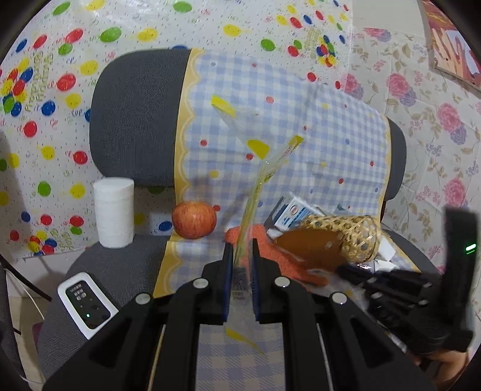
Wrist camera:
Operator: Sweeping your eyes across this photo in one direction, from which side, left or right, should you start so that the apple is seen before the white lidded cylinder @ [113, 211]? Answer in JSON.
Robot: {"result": "right"}
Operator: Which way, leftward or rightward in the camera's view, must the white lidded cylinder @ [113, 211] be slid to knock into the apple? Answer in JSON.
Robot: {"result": "rightward"}
